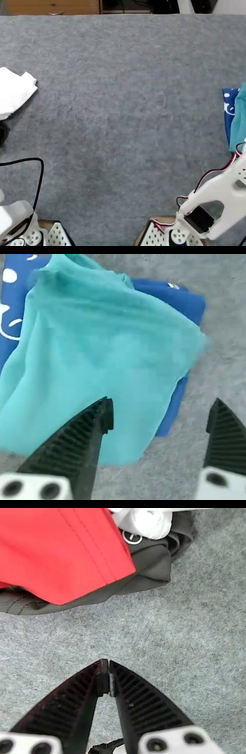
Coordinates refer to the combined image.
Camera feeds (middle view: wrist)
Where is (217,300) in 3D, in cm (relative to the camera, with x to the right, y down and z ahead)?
(11.2, -9.1, 27.3)

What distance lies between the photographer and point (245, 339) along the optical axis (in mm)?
304

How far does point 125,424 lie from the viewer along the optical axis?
0.718 feet

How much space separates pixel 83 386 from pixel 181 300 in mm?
129

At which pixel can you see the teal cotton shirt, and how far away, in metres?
[101,367], 0.203 metres

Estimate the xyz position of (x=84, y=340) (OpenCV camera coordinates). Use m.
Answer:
(-0.032, -0.031, 0.195)

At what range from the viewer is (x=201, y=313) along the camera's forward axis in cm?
23.8

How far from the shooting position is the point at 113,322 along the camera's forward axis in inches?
7.71

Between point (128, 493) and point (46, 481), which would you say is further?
point (128, 493)

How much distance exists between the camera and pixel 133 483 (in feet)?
0.901

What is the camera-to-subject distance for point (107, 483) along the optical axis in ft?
0.861

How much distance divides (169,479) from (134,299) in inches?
8.90

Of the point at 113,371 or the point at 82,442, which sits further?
the point at 113,371

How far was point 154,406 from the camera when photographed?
0.733 ft

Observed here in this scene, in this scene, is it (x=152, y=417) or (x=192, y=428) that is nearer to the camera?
(x=152, y=417)

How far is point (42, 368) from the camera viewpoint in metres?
0.193

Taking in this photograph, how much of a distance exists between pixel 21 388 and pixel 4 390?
0.53 inches

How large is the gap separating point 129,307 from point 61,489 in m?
0.153
